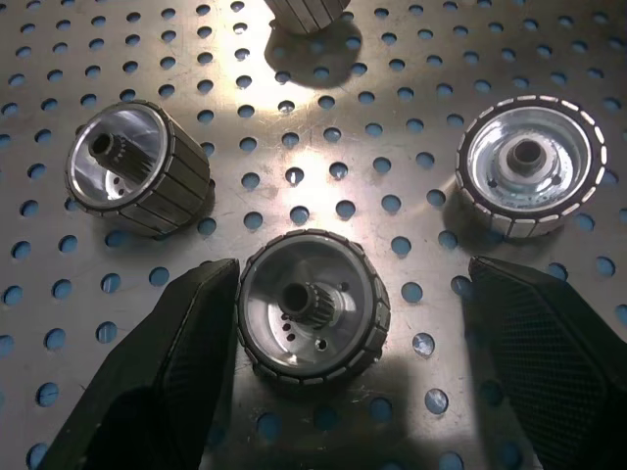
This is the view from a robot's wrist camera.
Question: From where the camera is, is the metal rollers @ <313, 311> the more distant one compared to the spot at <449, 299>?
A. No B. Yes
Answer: A. No

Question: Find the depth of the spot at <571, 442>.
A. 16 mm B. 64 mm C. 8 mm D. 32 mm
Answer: B. 64 mm

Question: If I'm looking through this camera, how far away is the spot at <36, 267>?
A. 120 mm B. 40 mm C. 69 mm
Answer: A. 120 mm

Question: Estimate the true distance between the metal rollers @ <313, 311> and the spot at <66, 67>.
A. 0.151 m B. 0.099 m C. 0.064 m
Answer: A. 0.151 m

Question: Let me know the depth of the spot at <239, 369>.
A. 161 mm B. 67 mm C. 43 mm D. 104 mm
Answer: D. 104 mm

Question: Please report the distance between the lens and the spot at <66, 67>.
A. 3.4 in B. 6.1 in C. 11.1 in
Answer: B. 6.1 in

